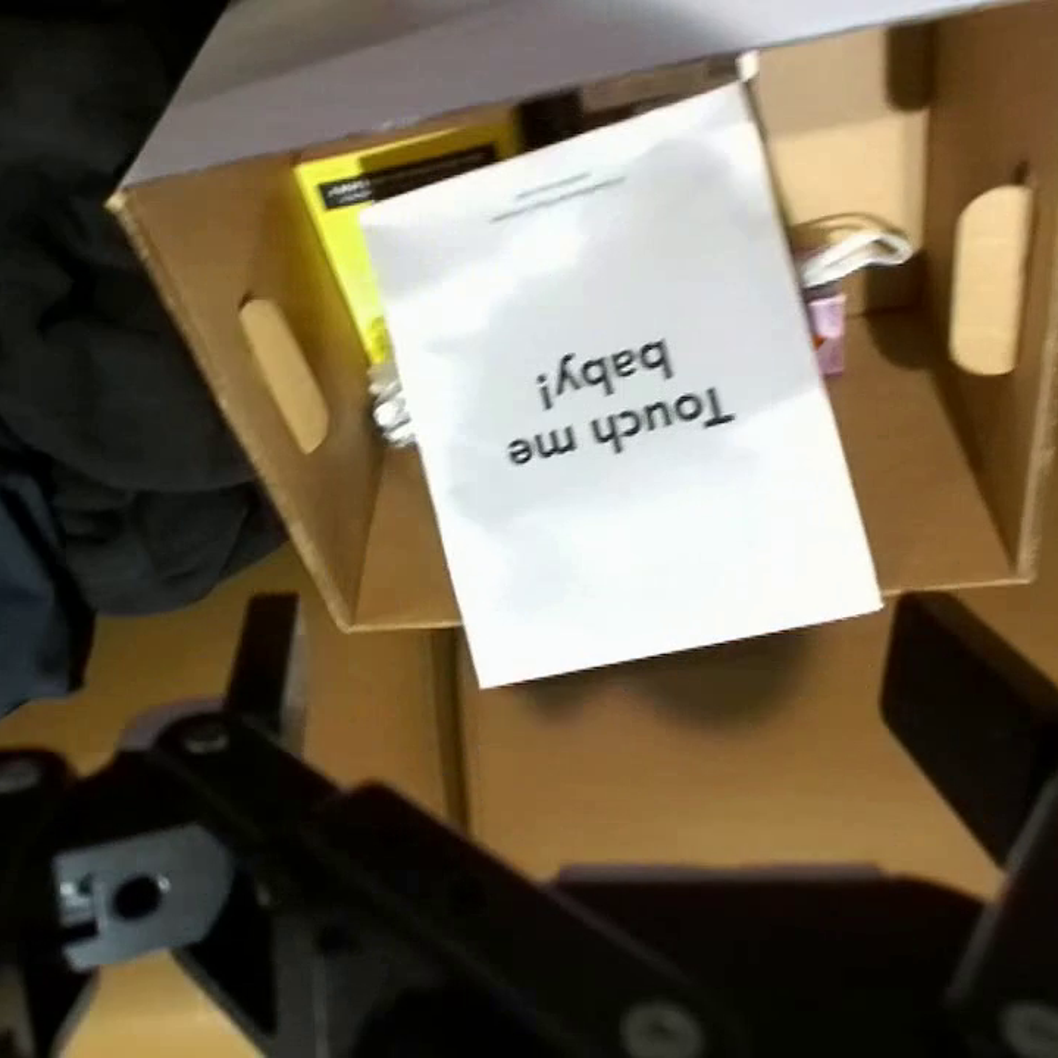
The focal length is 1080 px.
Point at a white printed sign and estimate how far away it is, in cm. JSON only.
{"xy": [626, 435], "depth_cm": 62.5}
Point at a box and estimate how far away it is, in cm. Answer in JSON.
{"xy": [920, 115], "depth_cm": 65.5}
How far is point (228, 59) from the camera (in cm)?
55.6
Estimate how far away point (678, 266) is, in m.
0.613
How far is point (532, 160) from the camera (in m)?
0.630
